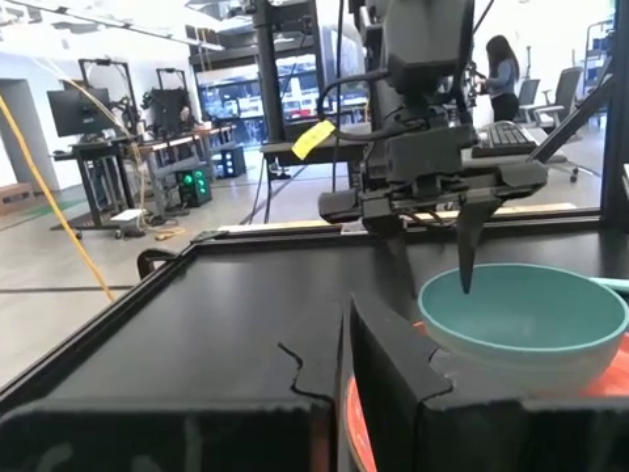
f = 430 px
Q: Pixel (3, 193) is how far from the camera? I need it in feet. Just the number.
A: 18.7
Q: How far does the camera sit from pixel (17, 302)? I need it in feet. Just the number.
A: 10.3
Q: What depth does the camera see pixel (624, 22) at? I need it in feet. Just the number.
A: 2.0
Q: How far does pixel (7, 290) lie from the point of view of this shot? I need it in feet. Just the number.
A: 11.1
Q: Quick sanity check: pixel (5, 60) more than 7.8 feet out from the camera?
A: yes
Q: how far is it pixel (340, 289) to pixel (17, 302)
I need it in feet. Just the number.
A: 11.3
Q: Guess how far pixel (168, 311) is from the lens. I need it in feet. Just the number.
A: 2.0
Q: Report the depth value at pixel (340, 289). I need it in feet. Just the number.
A: 2.0
